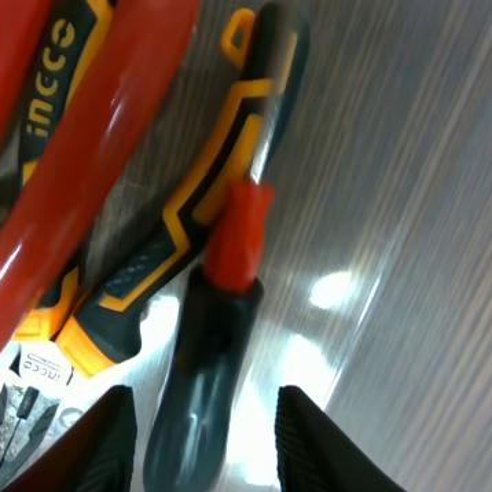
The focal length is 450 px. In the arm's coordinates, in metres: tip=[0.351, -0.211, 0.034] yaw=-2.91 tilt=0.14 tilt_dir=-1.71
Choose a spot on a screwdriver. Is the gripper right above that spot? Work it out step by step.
Screwdriver: at (226, 289)
Where the gripper would land: (204, 372)
Offset right in the image ≈ 0.005 m
Offset up in the image ≈ 0.020 m
Image right, in the arm's axes = (cos(yaw), sin(yaw)) = (cos(-2.91), sin(-2.91)) = (-0.973, -0.230)
Image up, in the arm's axes = (-sin(yaw), cos(yaw)) = (0.230, -0.973)
Move = offset right · image right + offset up · image up = 0.005 · (-0.973, -0.230) + 0.020 · (0.230, -0.973) = (0.000, -0.021) m
Goal = tip + move = (0.351, -0.211) + (0.000, -0.021) = (0.351, -0.232) m
Length of the move = √(0.000² + (-0.021)²) = 0.021 m
Lined up (within 0.02 m)? 0.021 ≥ 0.02, so no
